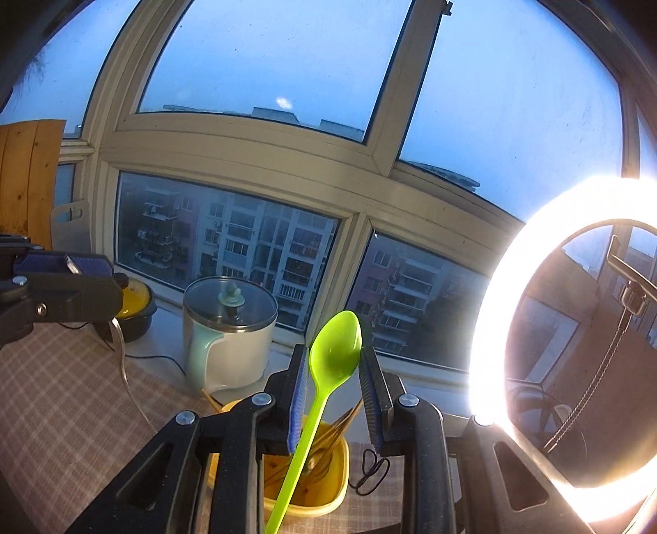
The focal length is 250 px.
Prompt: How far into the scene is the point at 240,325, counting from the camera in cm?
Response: Close to 35.5 centimetres.

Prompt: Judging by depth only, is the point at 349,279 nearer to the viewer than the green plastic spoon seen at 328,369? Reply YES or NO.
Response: NO.

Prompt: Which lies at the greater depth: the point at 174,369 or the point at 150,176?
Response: The point at 150,176 is the farther one.

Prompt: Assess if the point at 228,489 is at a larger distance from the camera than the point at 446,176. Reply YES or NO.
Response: NO.

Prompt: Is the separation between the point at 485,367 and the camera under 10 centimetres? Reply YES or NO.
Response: NO.

